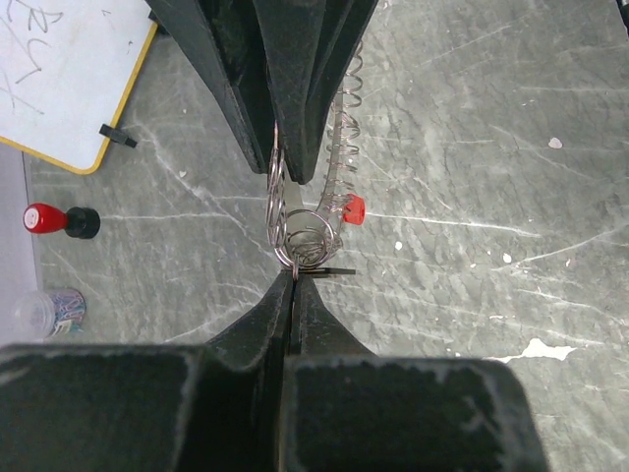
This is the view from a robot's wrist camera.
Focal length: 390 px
**Question:** In this picture, how far from the camera is point [417, 52] (centimetres)? A rough figure will do.
**Answer:** Depth: 37 cm.

**Question:** the camera and point [288, 125] more than 7.1 cm apart? Return a boolean.
**Answer:** true

**Question:** I'd like the distance from the camera to point [583, 245]. [centimetres] A rough figure will do.
**Answer:** It's about 32 cm away.

